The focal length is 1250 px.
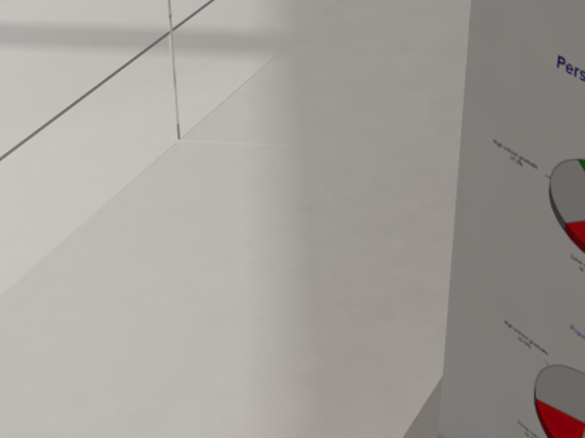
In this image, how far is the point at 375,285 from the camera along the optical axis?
437 cm

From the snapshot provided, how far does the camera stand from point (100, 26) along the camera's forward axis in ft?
14.6

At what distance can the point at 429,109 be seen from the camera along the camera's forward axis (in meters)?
5.36

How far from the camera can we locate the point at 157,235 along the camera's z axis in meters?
4.62

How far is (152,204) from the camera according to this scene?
4.79m

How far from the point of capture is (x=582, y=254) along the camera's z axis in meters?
1.81

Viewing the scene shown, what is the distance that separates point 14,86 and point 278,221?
3.76 feet

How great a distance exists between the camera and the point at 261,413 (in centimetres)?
386

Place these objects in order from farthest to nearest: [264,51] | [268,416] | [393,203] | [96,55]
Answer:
[264,51] > [393,203] > [96,55] > [268,416]

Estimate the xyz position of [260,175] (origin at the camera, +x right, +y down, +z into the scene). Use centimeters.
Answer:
(-13, -17, 495)

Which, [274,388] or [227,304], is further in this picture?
[227,304]

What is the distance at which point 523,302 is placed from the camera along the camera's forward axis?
1965 millimetres

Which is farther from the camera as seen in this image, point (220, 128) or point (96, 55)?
point (220, 128)

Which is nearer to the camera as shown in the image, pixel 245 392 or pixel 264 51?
pixel 245 392

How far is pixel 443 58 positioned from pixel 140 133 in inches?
62.7

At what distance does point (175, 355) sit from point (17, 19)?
121cm

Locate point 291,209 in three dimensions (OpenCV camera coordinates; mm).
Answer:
(-6, -38, 4758)

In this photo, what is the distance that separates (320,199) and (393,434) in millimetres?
1271

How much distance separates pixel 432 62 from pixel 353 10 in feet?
2.12

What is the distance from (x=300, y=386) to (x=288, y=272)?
1.94ft

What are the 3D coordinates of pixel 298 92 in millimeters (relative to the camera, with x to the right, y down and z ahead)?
(24, -558, 5492)

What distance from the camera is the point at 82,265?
4.48 m

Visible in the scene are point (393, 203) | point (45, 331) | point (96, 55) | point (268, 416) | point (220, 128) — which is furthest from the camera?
point (220, 128)
